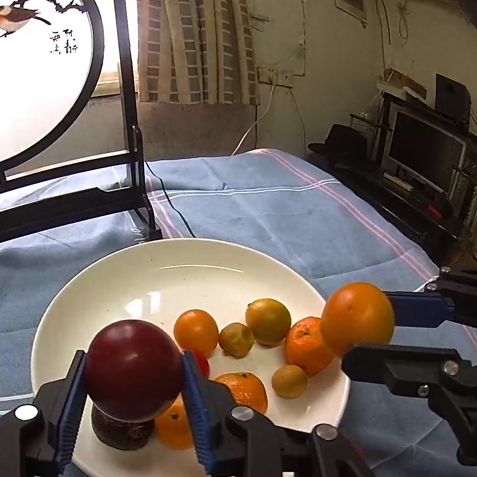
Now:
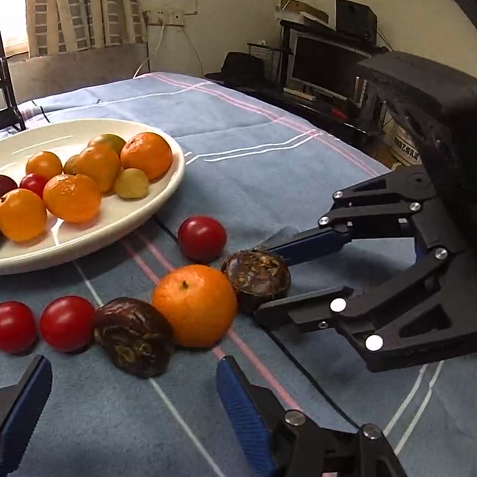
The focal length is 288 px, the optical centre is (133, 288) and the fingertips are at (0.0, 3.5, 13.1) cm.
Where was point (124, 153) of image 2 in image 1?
[292, 343]
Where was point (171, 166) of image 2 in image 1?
[331, 365]
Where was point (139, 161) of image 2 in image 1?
[307, 358]
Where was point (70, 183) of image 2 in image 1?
[245, 390]
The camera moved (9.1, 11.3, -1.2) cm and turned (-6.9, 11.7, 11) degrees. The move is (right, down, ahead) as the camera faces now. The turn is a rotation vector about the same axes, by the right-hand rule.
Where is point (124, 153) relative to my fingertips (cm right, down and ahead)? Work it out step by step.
Same point in image 1: (292, 343)
Lens distortion: too large to triangulate
Estimated depth ~ 22.9 cm
Right of the camera ~ -0.8 cm
Down from the camera ~ -11.6 cm
Offset = (right, down, depth) - fingertips = (-0.8, -11.6, 22.9) - (0.0, 3.5, 13.1) = (-0.8, -15.1, 9.8) cm
Would the fingertips close on that exact spot? no
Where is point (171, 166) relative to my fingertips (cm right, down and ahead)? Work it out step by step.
Same point in image 1: (331, 365)
Lens distortion: too large to triangulate
Estimated depth ~ 23.3 cm
Right of the camera ~ 3.3 cm
Down from the camera ~ -10.5 cm
Offset = (right, down, depth) - fingertips = (3.3, -10.5, 23.3) - (0.0, 3.5, 13.1) = (3.3, -14.0, 10.2) cm
Would the fingertips close on that exact spot? no
